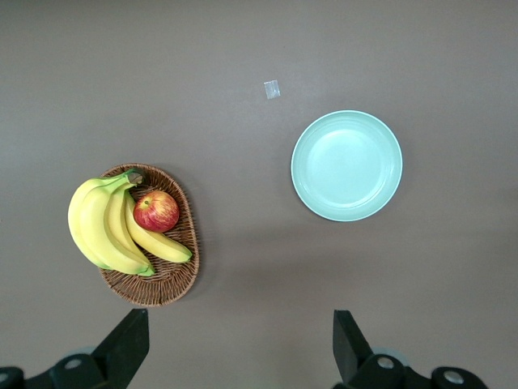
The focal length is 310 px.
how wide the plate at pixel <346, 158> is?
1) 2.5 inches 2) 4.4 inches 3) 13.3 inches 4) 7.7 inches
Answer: 4
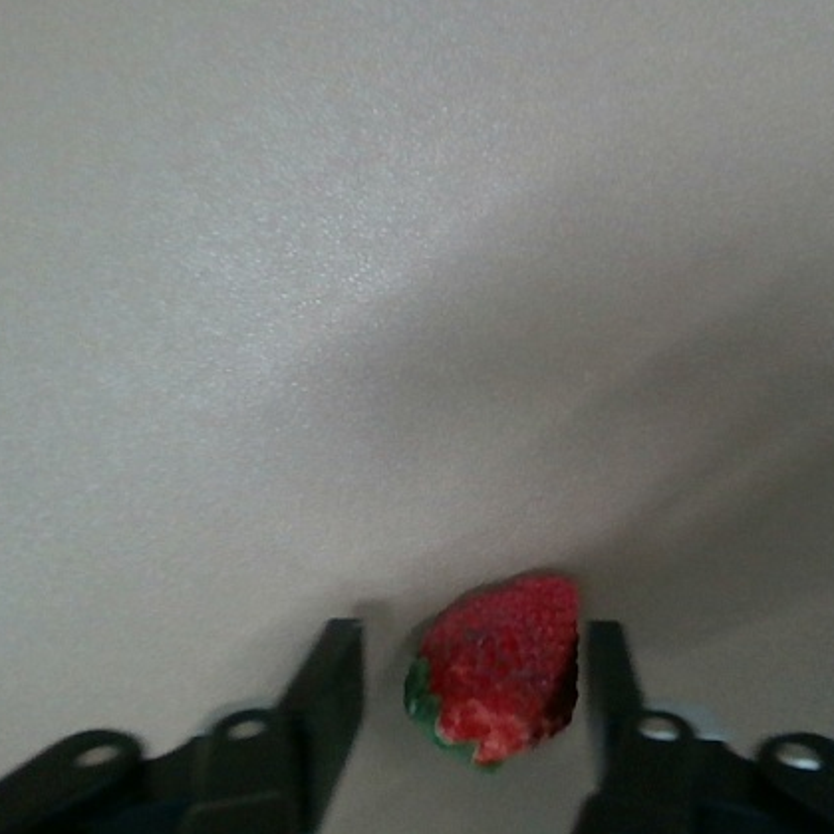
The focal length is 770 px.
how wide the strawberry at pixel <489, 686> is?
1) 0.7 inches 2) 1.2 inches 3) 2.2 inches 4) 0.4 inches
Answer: 2
